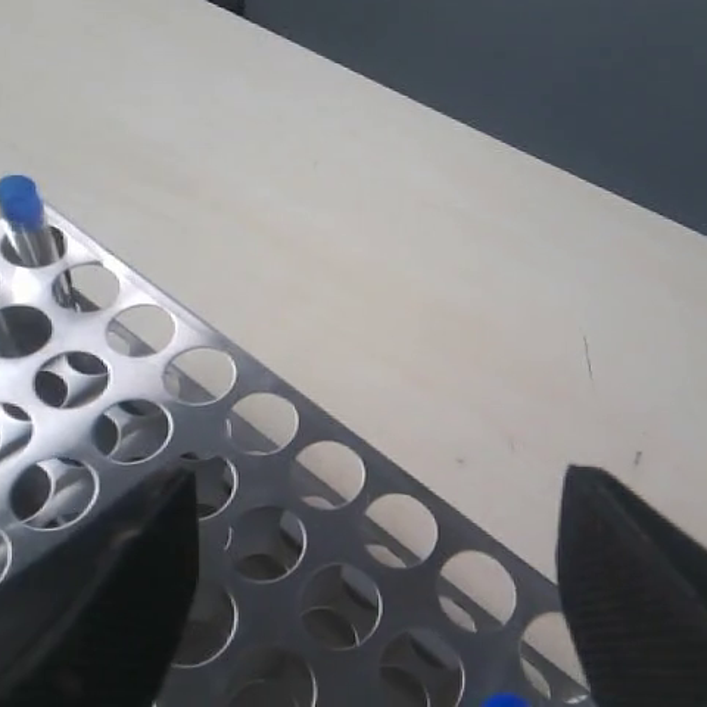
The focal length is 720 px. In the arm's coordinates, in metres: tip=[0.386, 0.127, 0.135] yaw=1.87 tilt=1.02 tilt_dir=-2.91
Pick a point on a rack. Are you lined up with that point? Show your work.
Rack: pixel (302, 439)
Going straight down, the gripper lands at: (341, 646)
Offset right in the picture ≈ -0.014 m
Offset up in the picture ≈ 0.059 m
Picture right, in the arm's axes = (cos(yaw), sin(yaw)) = (cos(1.87), sin(1.87)) = (-0.295, 0.956)
Picture up, in the arm's axes = (-sin(yaw), cos(yaw)) = (-0.956, -0.295)
Move = offset right × picture right + offset up × picture up = -0.014 × (-0.295, 0.956) + 0.059 × (-0.956, -0.295) = (-0.052, -0.031) m
New position = tip + move = (0.386, 0.127) + (-0.052, -0.031) = (0.334, 0.096) m
Length of the move = √((-0.052)² + (-0.031)²) = 0.061 m
Lined up (within 0.02 m)? 0.061 ≥ 0.02, so no
